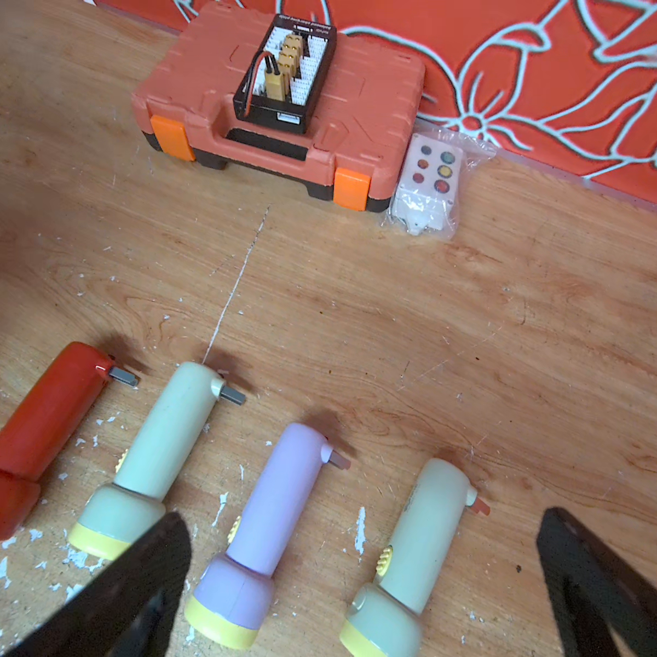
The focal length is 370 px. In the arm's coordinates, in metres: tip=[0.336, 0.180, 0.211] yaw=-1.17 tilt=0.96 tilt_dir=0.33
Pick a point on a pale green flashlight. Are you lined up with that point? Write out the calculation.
Pale green flashlight: at (418, 528)
Where the gripper would land if lowered straight down: (340, 532)
Offset right in the picture ~ 0.051 m
Offset up in the picture ~ 0.002 m
Picture right, in the arm's axes = (cos(yaw), sin(yaw)) = (cos(-1.17), sin(-1.17)) = (0.390, -0.921)
Picture up, in the arm's axes = (-sin(yaw), cos(yaw)) = (0.921, 0.390)
Move = offset right * picture right + offset up * picture up = 0.051 * (0.390, -0.921) + 0.002 * (0.921, 0.390) = (0.022, -0.046) m
Target = tip + move = (0.336, 0.180) + (0.022, -0.046) = (0.358, 0.134) m
Distance to move = sqrt(0.022**2 + (-0.046)**2) = 0.051 m
Lined up (within 0.02 m)? 0.051 >= 0.02, so no
